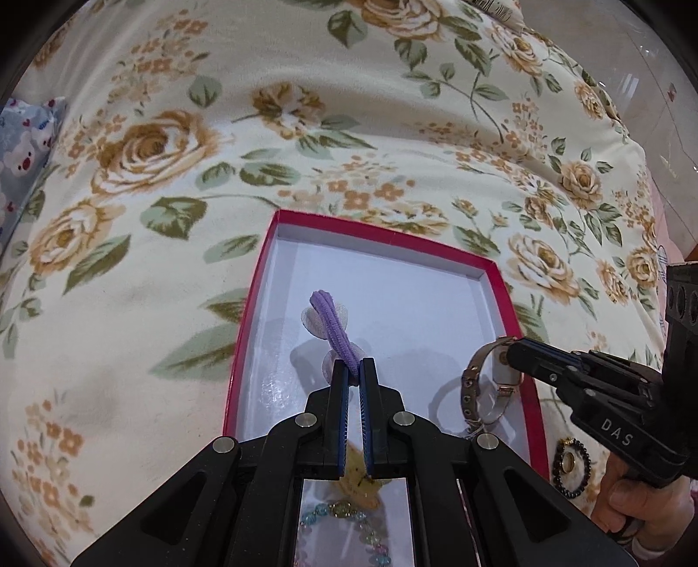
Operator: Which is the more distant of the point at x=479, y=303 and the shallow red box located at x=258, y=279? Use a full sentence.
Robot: Of the point at x=479, y=303 and the shallow red box located at x=258, y=279, the one farther from the camera is the point at x=479, y=303.
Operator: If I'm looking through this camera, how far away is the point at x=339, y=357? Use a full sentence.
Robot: The range from the camera to the point at x=339, y=357 is 0.131 m.
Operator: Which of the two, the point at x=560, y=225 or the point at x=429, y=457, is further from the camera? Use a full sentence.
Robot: Of the point at x=560, y=225 and the point at x=429, y=457, the one farther from the camera is the point at x=560, y=225.
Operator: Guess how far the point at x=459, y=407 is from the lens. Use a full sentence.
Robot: From where the picture was taken, the point at x=459, y=407 is about 0.174 m away.
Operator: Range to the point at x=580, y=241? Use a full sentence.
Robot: The point at x=580, y=241 has a depth from the camera of 0.394 m.
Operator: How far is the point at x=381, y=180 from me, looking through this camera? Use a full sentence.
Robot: In camera coordinates, the point at x=381, y=180 has a depth of 0.301 m.
